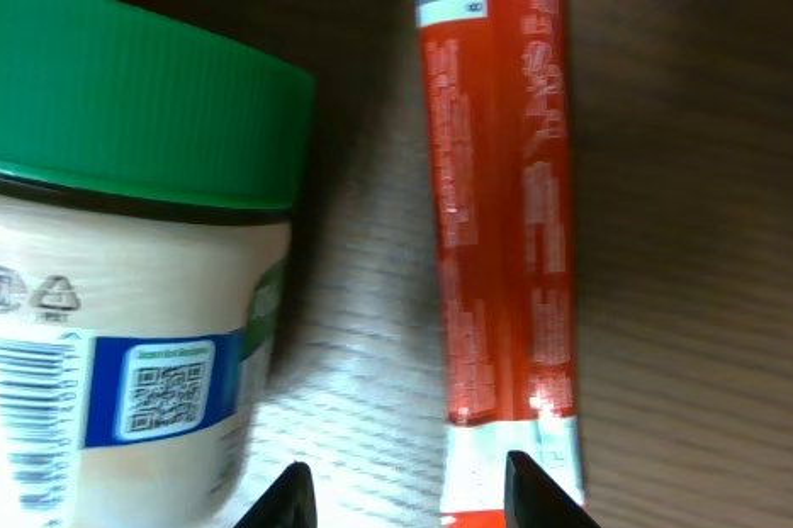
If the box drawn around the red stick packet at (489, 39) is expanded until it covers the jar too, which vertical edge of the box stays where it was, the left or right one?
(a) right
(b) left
a
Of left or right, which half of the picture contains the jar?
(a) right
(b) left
b
